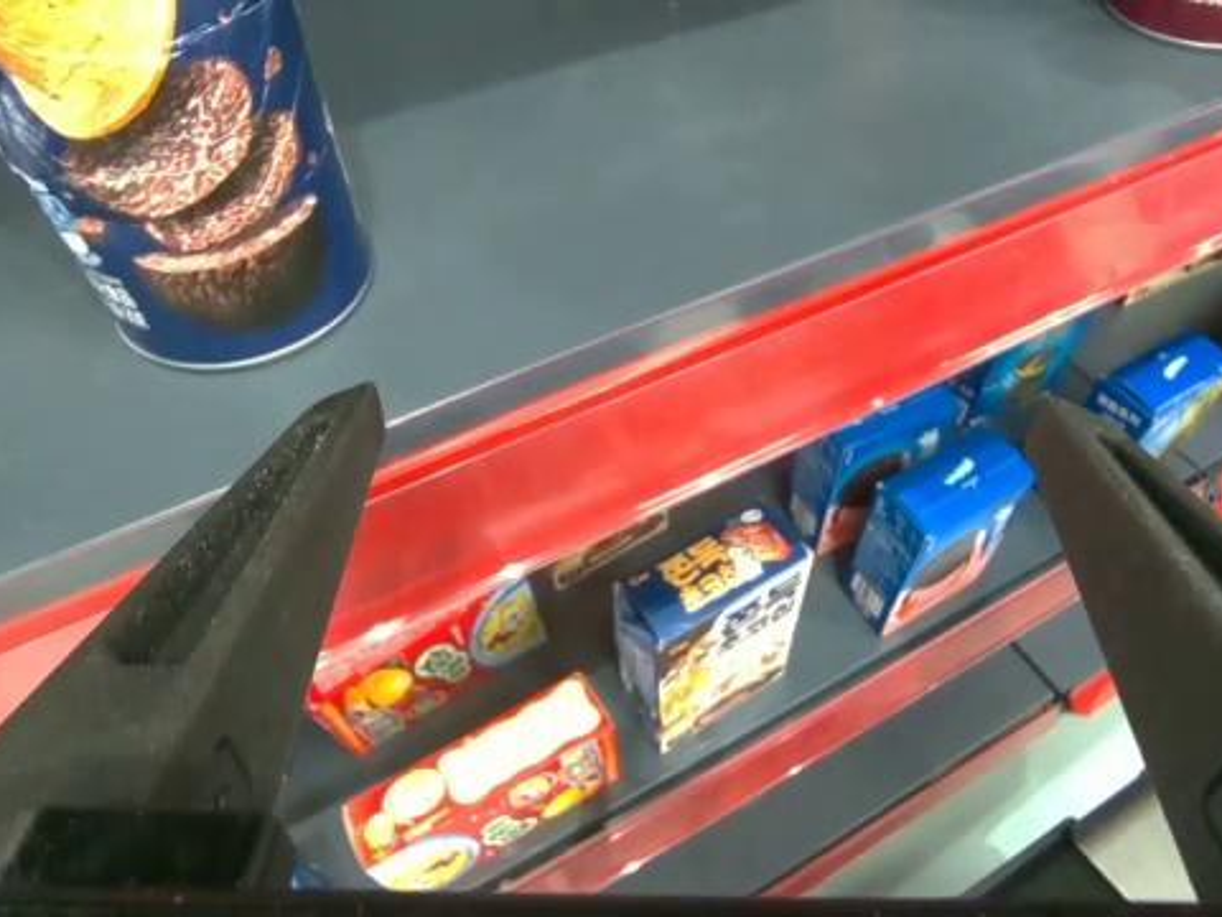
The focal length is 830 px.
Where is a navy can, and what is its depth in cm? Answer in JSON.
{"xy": [143, 100], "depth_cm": 15.5}
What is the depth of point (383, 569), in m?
0.199
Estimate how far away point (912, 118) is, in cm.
28.1
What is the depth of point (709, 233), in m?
0.243
